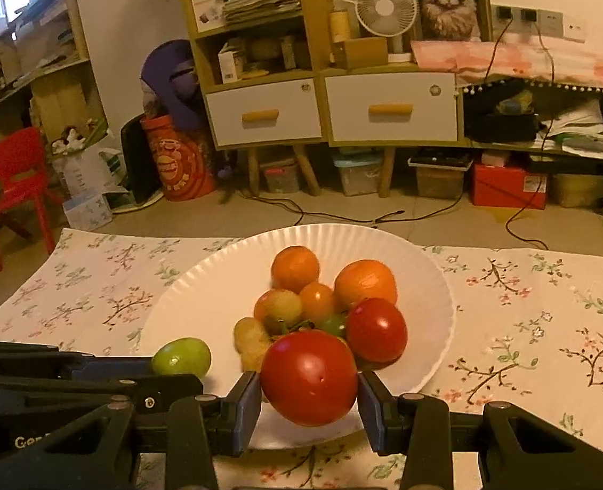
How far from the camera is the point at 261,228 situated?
46.59 inches

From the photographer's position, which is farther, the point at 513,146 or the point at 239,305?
the point at 513,146

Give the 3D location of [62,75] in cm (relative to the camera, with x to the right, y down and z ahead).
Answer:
(-111.9, -83.0, 150.6)

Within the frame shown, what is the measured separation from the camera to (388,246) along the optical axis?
0.30 metres

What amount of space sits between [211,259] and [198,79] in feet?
3.61

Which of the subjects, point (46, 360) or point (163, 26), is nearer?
point (46, 360)

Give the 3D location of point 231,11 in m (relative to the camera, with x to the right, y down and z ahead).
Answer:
(-0.207, -0.695, 1.018)

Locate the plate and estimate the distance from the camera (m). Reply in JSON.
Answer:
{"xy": [434, 299], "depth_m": 0.241}

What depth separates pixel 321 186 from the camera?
1.32 metres

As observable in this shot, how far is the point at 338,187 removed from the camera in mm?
1302

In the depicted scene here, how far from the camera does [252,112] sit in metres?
1.17

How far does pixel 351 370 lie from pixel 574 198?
3.859ft

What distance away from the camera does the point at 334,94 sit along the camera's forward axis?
1064mm

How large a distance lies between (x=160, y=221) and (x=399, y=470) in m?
1.33

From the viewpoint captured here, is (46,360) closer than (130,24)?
Yes

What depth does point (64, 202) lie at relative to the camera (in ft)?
4.90

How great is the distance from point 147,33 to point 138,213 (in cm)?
77.2

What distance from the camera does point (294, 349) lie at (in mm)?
134

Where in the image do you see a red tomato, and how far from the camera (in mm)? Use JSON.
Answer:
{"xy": [310, 376], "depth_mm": 127}
